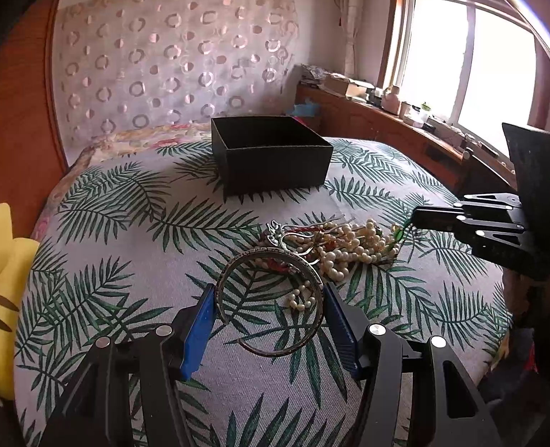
* **distance from camera to the spot at pixel column 307, row 117:** 181.4 centimetres.
* **depth to the spot at pixel column 408, row 100:** 135.9 centimetres.
* **spatial distance the spot at pixel column 327, row 48 to the spot at pixel column 186, row 399:** 268.5 centimetres.
